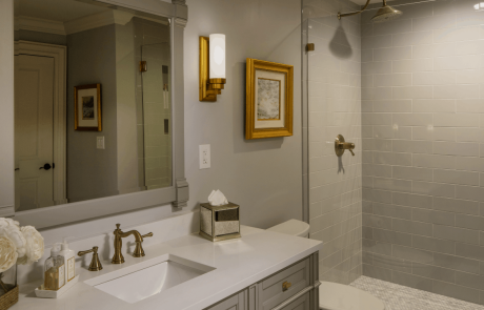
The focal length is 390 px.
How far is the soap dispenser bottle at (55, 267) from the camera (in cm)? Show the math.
Endpoints: (55, 243), (55, 290)
True size ≈ 14.3 cm
Apparent size = 290 − 243 = 47 px
Depth = focal length × true size ÷ apparent size = 390 × 14.3 ÷ 47 = 118.7 cm
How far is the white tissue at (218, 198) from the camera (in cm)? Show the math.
Endpoints: (207, 199), (227, 199)
True size ≈ 9.2 cm
Apparent size = 227 − 207 = 20 px
Depth = focal length × true size ÷ apparent size = 390 × 9.2 ÷ 20 = 179.4 cm
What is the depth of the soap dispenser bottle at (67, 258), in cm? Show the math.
Endpoints: (65, 239), (71, 279)
True size ≈ 13.1 cm
Apparent size = √((71 − 65)² + (279 − 239)²) = 40 px
Depth = focal length × true size ÷ apparent size = 390 × 13.1 ÷ 40 = 127.7 cm
